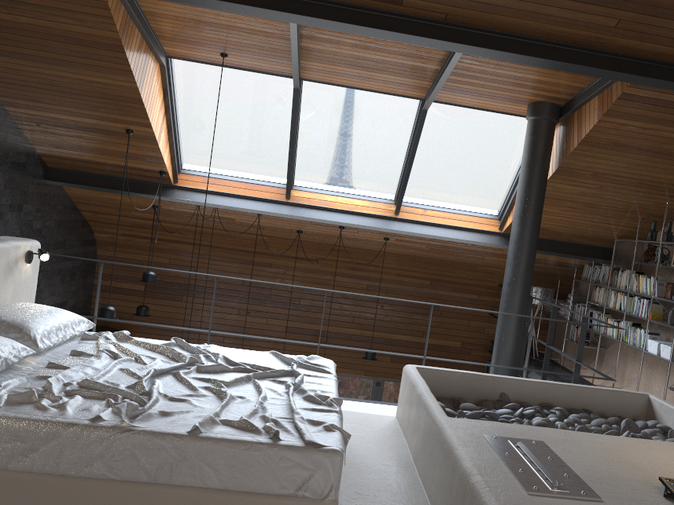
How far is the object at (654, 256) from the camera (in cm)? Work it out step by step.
Edge pixels: (642, 255), (670, 255)
Physical size: about 30.3 cm
Apparent size = 670 - 642 = 28 px
Focal length: about 700 px
Distance from the camera = focal length * physical size / apparent size = 700 * 30.3 / 28 = 757.5 cm
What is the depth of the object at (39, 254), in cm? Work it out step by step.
Edge pixels: (24, 257), (49, 254)
Physical size: about 15.3 cm
Apparent size = sqrt((49 - 24)^2 + (257 - 254)^2) = 25 px
Distance from the camera = focal length * physical size / apparent size = 700 * 15.3 / 25 = 428.4 cm
